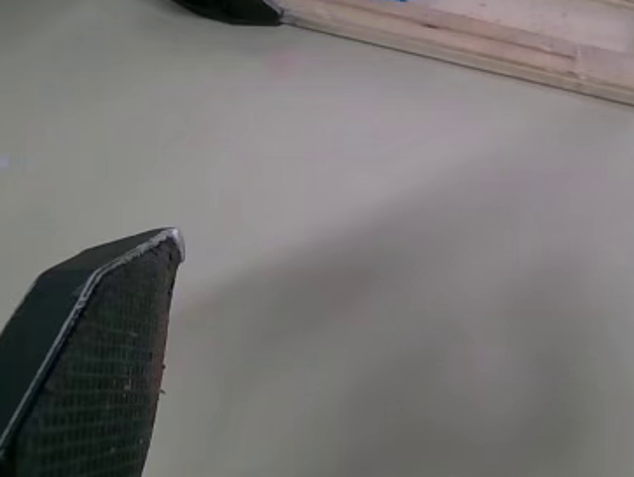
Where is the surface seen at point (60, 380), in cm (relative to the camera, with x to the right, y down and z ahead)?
(-2.4, 1.3, 6.6)

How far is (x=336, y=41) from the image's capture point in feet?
0.802

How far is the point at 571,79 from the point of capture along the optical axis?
231 mm

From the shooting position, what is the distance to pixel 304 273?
0.194 m

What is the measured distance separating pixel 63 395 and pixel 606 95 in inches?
8.48

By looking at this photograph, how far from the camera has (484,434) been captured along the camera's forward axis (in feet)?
0.532

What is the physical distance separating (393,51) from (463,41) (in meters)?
0.025

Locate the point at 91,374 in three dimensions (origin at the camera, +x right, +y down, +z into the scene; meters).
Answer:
(-0.023, 0.014, 0.073)

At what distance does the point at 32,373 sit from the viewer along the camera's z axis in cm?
6.5

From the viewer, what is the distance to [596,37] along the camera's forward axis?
0.805 ft

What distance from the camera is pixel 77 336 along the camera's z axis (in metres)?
0.070

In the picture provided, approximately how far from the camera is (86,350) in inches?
2.81

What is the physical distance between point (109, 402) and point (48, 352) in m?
0.013

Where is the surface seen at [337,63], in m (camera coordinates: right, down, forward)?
(0.008, -0.061, 0.239)

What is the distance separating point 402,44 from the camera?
24.2 centimetres

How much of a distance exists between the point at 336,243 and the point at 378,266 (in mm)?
14
